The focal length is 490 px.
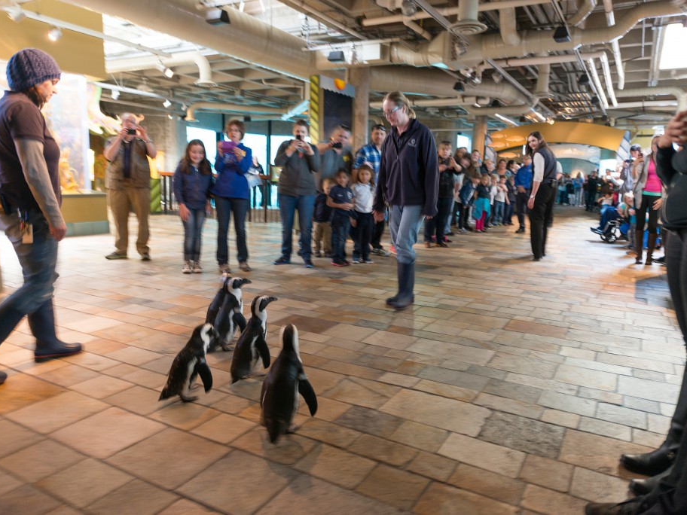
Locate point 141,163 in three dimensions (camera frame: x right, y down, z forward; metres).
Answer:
(-2.78, -1.29, 6.82)

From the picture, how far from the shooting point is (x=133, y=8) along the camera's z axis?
24.0 feet

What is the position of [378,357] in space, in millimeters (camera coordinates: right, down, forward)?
(243, 688, 3368)

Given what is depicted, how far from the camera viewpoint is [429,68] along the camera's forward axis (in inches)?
581

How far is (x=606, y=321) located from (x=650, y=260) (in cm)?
401

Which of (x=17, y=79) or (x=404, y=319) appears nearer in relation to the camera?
(x=17, y=79)

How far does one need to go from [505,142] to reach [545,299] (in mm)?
20363

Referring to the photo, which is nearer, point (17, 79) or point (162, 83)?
point (17, 79)

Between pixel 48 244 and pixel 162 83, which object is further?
pixel 162 83

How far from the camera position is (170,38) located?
12.6 metres

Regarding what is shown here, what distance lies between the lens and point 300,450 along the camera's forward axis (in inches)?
86.3

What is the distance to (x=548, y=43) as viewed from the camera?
9.79m

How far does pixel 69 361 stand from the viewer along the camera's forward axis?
323 centimetres

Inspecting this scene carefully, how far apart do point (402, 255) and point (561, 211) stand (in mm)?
19521

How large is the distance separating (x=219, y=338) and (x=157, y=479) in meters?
1.46

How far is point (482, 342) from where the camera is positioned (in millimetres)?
3730

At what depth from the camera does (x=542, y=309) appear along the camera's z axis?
476cm

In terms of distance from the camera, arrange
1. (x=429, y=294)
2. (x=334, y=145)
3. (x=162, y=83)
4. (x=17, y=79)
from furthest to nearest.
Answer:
(x=162, y=83), (x=334, y=145), (x=429, y=294), (x=17, y=79)

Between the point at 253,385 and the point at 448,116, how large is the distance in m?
24.3

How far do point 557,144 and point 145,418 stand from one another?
28551 millimetres

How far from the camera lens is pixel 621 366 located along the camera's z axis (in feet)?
10.7

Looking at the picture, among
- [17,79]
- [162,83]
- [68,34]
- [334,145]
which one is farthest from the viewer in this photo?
[162,83]

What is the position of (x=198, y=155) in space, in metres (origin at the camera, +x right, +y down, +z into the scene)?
(-1.74, -1.23, 5.94)
